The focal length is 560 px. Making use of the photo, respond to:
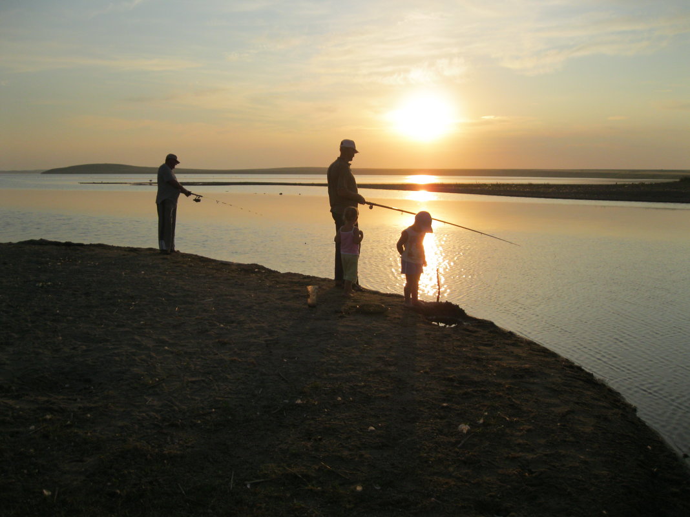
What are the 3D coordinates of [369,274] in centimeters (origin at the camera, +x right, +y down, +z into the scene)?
(48, 32, 1120)

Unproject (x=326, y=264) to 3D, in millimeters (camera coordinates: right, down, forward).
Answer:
(-403, 141, 12297)

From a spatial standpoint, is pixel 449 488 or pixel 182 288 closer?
pixel 449 488

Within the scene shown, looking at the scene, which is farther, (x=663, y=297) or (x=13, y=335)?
(x=663, y=297)

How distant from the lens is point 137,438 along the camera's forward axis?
361 cm

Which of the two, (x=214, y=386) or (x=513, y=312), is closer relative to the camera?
(x=214, y=386)

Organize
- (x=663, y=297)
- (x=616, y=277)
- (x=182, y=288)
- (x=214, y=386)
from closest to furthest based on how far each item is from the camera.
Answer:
(x=214, y=386) < (x=182, y=288) < (x=663, y=297) < (x=616, y=277)

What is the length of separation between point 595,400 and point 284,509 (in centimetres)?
306

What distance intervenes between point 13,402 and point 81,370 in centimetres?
64

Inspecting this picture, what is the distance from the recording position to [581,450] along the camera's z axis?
3.86 m

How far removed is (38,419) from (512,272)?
9701mm

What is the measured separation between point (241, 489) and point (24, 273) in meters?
6.16

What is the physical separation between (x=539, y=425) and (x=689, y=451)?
3.93 ft

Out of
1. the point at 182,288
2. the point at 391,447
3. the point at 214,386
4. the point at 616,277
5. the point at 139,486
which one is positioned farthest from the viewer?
the point at 616,277

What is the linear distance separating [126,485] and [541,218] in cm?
2401

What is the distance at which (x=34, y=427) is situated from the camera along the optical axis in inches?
142

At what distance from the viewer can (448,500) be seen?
3199mm

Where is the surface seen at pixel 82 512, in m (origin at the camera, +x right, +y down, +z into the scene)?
(-1.36, 1.32, 2.91)

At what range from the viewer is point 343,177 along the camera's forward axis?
26.5 feet

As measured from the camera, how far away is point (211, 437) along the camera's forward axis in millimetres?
3725

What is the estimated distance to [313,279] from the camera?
934 centimetres

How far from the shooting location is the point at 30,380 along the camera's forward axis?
4273 mm

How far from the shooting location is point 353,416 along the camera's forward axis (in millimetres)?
4129
